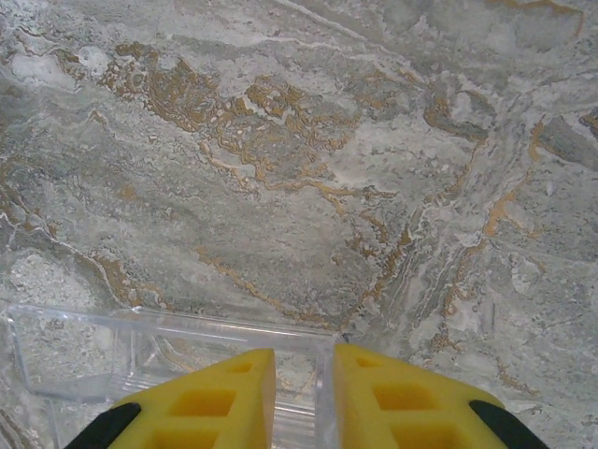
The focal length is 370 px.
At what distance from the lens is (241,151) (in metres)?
0.16

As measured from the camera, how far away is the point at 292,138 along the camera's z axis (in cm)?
15.4

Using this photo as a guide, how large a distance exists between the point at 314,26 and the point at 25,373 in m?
0.23

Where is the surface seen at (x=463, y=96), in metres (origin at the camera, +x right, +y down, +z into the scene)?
(0.063, -0.049, 0.139)

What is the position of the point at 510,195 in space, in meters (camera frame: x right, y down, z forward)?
(0.080, -0.011, 0.138)

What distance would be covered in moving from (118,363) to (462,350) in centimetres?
16.3

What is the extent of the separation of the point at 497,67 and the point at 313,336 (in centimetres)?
12.9

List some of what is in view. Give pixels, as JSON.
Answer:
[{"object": "clear plastic stand", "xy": [75, 351]}]

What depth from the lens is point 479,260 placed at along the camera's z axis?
0.14 m

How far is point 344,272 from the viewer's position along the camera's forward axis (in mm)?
154

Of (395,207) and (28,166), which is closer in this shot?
(395,207)

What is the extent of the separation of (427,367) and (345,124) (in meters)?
0.10

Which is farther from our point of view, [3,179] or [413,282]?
[3,179]

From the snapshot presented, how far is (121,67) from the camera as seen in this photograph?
0.17 meters

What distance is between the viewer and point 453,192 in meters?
0.14

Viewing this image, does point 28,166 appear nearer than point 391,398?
No

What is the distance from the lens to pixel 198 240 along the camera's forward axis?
0.17 metres

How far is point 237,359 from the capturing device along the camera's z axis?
8.3cm
